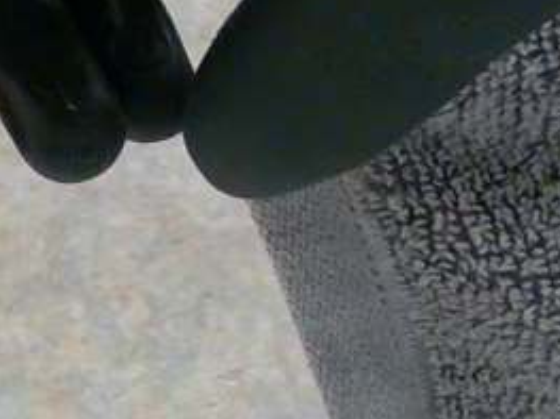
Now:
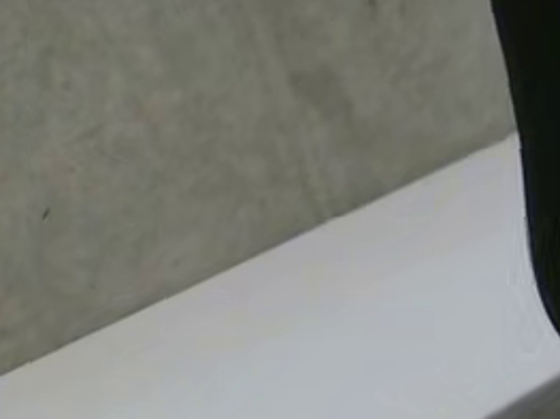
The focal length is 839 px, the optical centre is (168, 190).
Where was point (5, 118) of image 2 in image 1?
[160, 350]
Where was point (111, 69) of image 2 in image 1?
[260, 318]
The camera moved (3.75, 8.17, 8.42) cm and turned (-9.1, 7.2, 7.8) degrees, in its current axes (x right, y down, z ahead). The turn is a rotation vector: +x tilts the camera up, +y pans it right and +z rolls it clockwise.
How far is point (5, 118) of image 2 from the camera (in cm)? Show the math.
Same point in image 1: (160, 350)
Lens distortion: small
With the camera's turn undone = (160, 350) rotated by (9.1, -7.2, -7.8) degrees = (68, 223)
Parallax in y = 223 - 118 = 105 px
Pixels from centre = 223 - 190 = 33 px
Depth = (focal length × move down - pixels from centre × move ahead) / parallax = (839 × 8.17 - 33 × 8.42) / 105 = (6854.63 - 277.86) / 105 = 6576.77 / 105 = 62.6 cm
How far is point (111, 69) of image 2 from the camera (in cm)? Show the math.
Same point in image 1: (260, 318)
Lens distortion: small
With the camera's turn undone = (260, 318) rotated by (9.1, -7.2, -7.8) degrees = (161, 177)
Parallax in y = 177 - 69 = 108 px
Pixels from centre = 177 - 190 = -13 px
Depth = (focal length × move down - pixels from centre × move ahead) / parallax = (839 × 8.17 - (-13) × 8.42) / 108 = (6854.63 - (-109.46)) / 108 = 6964.09 / 108 = 64.5 cm
